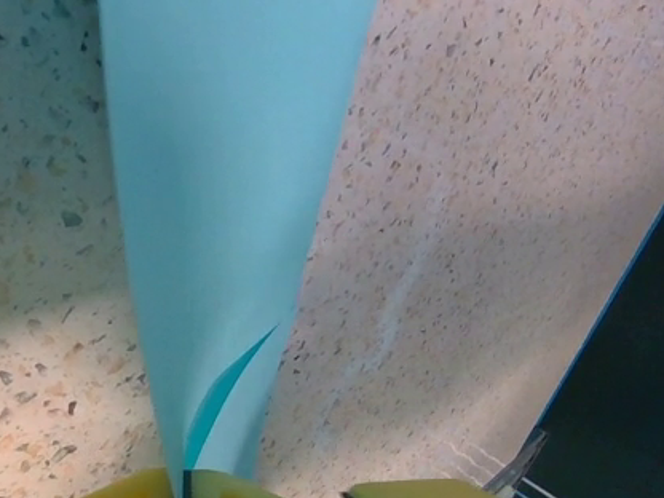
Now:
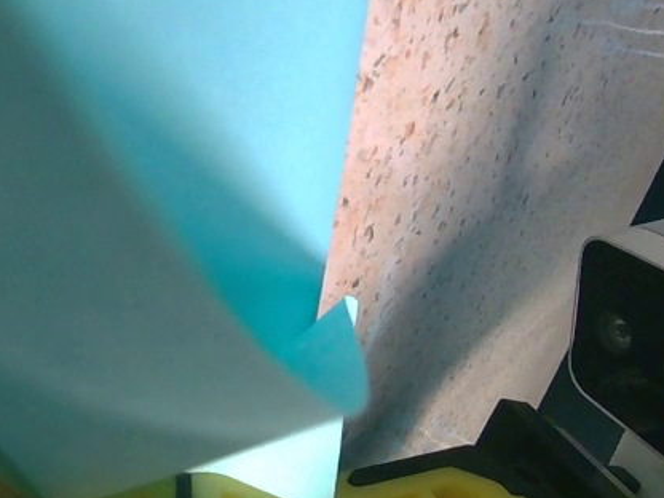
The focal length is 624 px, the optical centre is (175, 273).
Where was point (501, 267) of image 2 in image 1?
[473, 230]
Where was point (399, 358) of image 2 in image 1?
[358, 286]
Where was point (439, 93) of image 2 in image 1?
[381, 37]
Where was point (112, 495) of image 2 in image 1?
on the gripper
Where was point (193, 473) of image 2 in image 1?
on the gripper
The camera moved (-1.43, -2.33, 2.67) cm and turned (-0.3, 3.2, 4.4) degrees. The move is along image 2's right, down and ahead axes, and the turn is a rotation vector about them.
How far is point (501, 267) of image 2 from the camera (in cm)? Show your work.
Same point in image 1: (473, 230)
Lens distortion: small
Without the rotation = (473, 230) rotated by (0.3, -3.2, -4.4) degrees = (427, 207)
Disparity in x = 427 − 501 = -74 px
Pixels from centre = 427 − 175 = 252 px
Depth = (focal length × move right − pixels from centre × move ahead) ÷ disparity = (624 × (-1.43) − 252 × 2.67) ÷ (-74) = (-892.32 − 672.84) ÷ (-74) = -1565.16 ÷ (-74) = 21.2 cm
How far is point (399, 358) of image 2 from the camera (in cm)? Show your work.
Same point in image 1: (358, 286)
Lens distortion: small
Without the rotation = (358, 286) rotated by (0.3, -3.2, -4.4) degrees = (321, 270)
Disparity in y = 270 − 358 = -88 px
Pixels from centre = 270 − 273 = -3 px
Depth = (focal length × move down − pixels from centre × move ahead) ÷ disparity = (624 × (-2.33) − (-3) × 2.67) ÷ (-88) = (-1453.92 − (-8.01)) ÷ (-88) = -1445.91 ÷ (-88) = 16.4 cm
